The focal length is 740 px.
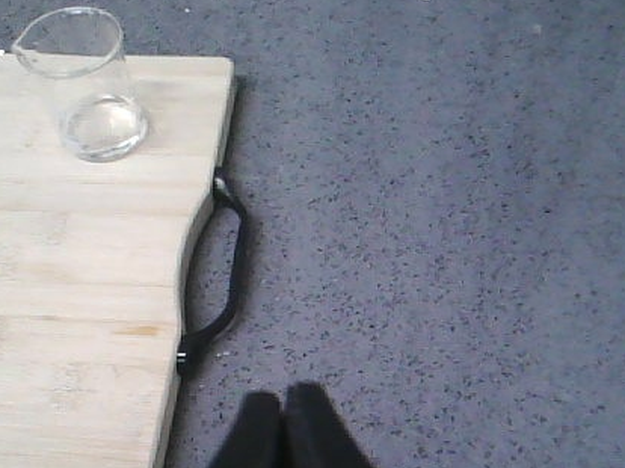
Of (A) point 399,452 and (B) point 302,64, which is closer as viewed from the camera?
(A) point 399,452

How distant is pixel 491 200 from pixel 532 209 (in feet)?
0.065

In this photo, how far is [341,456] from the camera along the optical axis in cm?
9.2

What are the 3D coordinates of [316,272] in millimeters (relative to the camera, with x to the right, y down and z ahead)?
(2, 18, 348)

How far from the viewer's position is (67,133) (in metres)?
0.363

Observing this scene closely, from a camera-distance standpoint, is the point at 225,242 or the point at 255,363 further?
the point at 225,242

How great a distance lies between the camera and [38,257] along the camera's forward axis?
0.337 meters

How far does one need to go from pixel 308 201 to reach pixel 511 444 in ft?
0.494

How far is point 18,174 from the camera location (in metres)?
0.370

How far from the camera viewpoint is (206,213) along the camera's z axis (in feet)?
1.189

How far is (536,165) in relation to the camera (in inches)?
15.12

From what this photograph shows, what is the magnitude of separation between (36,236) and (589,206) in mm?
266

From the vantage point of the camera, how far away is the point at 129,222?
0.348m

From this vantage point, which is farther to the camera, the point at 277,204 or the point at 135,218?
the point at 277,204

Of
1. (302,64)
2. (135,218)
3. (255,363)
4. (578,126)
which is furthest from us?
(302,64)

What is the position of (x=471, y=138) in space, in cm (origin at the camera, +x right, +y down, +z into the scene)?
(8.5, -5.1, 39.8)

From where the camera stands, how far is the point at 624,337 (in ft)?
1.057

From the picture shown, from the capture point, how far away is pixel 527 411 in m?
0.303

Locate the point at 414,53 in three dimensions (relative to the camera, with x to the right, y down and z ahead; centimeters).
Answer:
(6.0, -10.7, 44.2)

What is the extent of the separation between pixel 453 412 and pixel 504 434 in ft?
0.069

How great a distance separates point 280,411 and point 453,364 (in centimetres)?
22.3

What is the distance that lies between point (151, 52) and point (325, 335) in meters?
0.227

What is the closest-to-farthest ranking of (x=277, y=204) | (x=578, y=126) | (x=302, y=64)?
(x=277, y=204), (x=578, y=126), (x=302, y=64)
